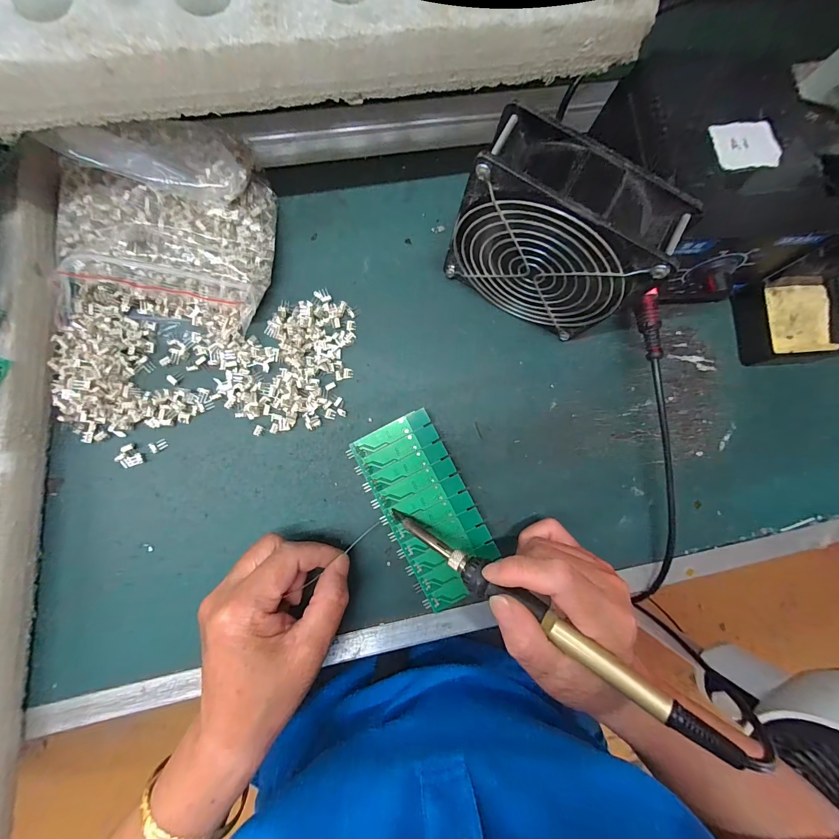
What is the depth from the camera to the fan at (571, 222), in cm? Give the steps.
Edge pixels: (472, 170), (671, 274)
True span parallel to the image plane ≈ 14.9 cm
Span in pixels = √((671 - 472)² + (274 - 170)²) = 225 px
Focal length ≈ 360 px
Depth = focal length × true span / span in pixels = 360 × 14.9 / 225 = 23.8 cm
